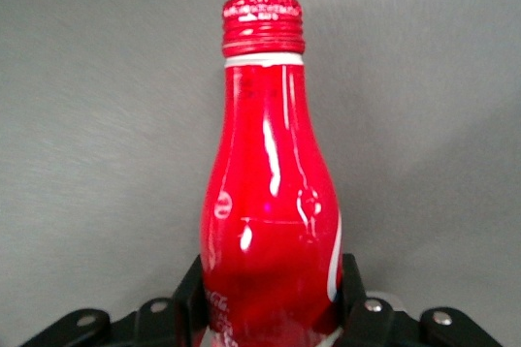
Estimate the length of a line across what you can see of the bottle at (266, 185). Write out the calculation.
Real size: about 4.1 cm
Endpoints: (209, 185), (332, 185)
Apparent size = 332 - 209 = 123 px
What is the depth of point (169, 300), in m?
0.111
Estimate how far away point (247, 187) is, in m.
0.114
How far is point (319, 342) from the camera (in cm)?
12.4
